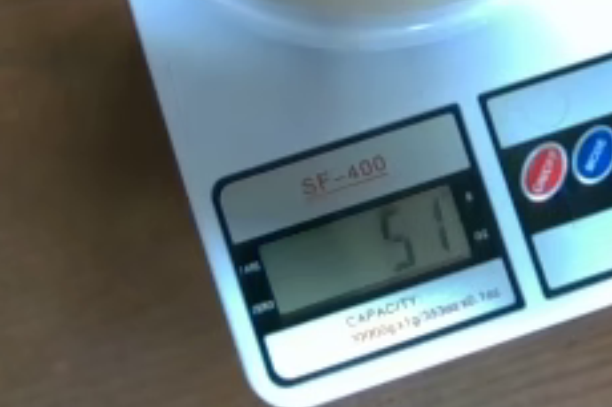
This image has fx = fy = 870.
Would a gripper entering from the left border of the photo reach the digital scale at 472,171 sooner than one entering from the right border? -> no
Should a person facing the camera turn right to look at the digital scale at 472,171? -> no
